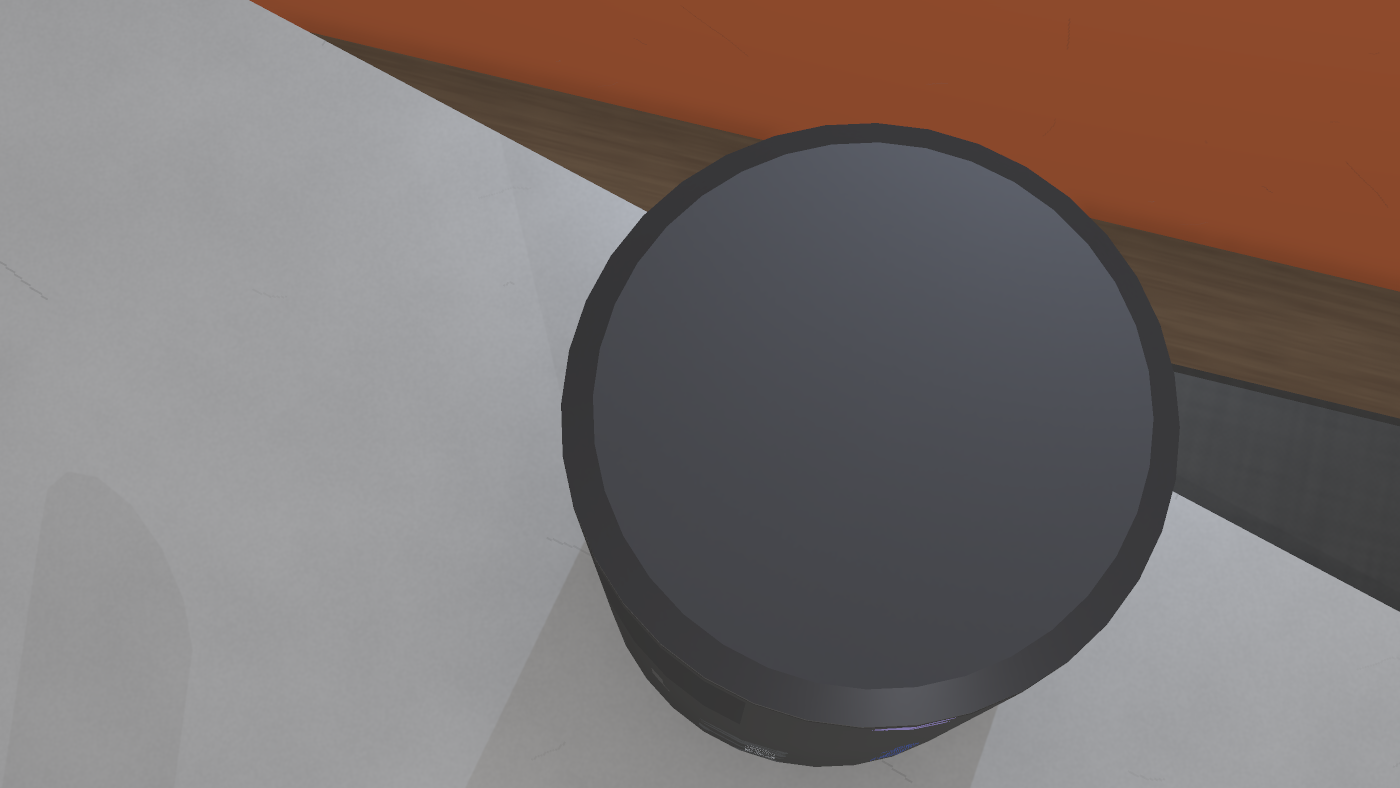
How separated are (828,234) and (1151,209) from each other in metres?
0.969

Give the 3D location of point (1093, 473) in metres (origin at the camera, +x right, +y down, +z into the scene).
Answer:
(0.046, 0.009, 0.235)

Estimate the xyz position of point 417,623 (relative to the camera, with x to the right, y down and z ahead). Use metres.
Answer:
(-0.048, 0.039, 0.341)

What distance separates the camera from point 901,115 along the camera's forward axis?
1131mm

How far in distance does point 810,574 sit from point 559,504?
0.391 ft

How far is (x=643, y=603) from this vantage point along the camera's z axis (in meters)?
0.234

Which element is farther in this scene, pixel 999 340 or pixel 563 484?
pixel 563 484

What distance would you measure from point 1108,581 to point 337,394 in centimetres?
16.2

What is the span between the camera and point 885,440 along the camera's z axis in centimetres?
23.6

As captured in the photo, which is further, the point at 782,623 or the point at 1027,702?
the point at 1027,702

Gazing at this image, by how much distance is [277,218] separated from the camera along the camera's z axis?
1.172 feet

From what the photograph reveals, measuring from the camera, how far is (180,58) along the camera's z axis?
36.4 centimetres

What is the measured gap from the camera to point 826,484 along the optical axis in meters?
0.234

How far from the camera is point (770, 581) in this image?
9.13 inches

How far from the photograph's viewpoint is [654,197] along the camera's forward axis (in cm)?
121.6

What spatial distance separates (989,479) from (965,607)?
1.5 centimetres
